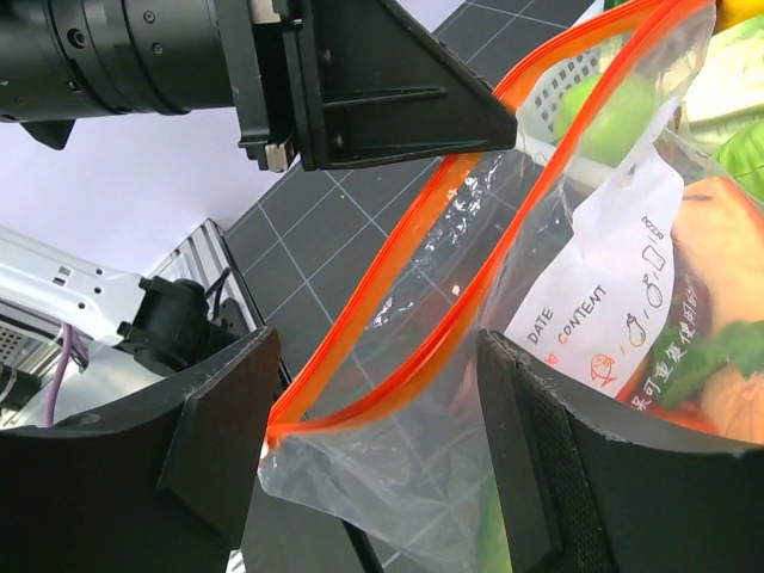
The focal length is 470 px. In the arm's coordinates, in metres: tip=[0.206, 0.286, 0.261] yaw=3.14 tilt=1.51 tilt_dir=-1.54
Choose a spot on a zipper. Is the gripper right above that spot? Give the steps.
Zipper: at (406, 382)
Spot straight below the gripper: (419, 380)
Error right in the picture ≈ -0.005 m
Error up in the picture ≈ 0.000 m
Picture right, in the arm's axes = (cos(yaw), sin(yaw)) = (cos(3.14), sin(3.14)) = (-1.000, 0.002)
Picture up, in the arm's axes = (-sin(yaw), cos(yaw)) = (-0.002, -1.000)
Move = error right × picture right + error up × picture up = -0.005 × (-1.000, 0.002) + 0.000 × (-0.002, -1.000) = (0.005, 0.000) m
New position = tip + move = (0.206, 0.286) + (0.005, 0.000) = (0.211, 0.286) m
Distance to move = √(0.005² + 0.000²) = 0.005 m
Lined up (within 0.02 m)? 0.005 < 0.02, so yes
